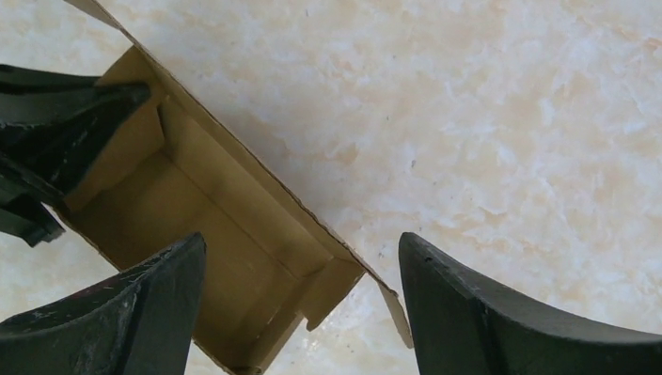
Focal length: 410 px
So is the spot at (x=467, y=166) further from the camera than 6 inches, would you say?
Yes
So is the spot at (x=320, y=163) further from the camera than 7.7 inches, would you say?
Yes
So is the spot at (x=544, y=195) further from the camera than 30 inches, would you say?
No
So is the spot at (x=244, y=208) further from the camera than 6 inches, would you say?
Yes
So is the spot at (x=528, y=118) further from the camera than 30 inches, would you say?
No
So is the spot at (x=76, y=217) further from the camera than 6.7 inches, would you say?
Yes
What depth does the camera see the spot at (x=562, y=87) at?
15 inches
